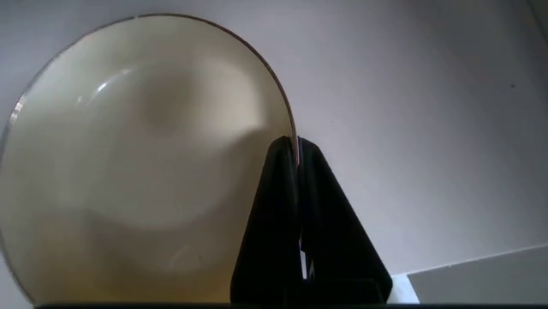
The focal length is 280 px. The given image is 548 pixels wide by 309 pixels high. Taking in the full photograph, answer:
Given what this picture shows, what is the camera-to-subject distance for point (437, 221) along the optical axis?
0.148m

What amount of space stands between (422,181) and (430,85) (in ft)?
0.180

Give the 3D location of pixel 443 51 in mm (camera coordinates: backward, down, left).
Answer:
(-163, -60, -100)

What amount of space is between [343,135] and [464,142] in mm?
67

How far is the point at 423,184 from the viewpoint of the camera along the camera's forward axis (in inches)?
5.94

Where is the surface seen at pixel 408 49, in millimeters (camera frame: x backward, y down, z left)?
(-163, -61, -80)

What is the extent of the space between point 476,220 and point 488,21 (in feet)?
0.399

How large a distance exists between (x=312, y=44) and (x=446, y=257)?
0.458ft

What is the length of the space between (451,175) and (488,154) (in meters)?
0.025

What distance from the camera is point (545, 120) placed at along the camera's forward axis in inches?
6.20

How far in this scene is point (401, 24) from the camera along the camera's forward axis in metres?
0.168

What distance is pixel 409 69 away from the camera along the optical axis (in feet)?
0.524

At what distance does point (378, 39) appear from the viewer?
0.166m

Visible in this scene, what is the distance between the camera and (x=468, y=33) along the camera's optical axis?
0.168 m

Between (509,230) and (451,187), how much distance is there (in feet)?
0.120

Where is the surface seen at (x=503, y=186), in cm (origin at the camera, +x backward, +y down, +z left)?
(-15.0, 1.8, -12.5)

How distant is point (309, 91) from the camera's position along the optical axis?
164 mm

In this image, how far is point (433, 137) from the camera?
0.503 ft
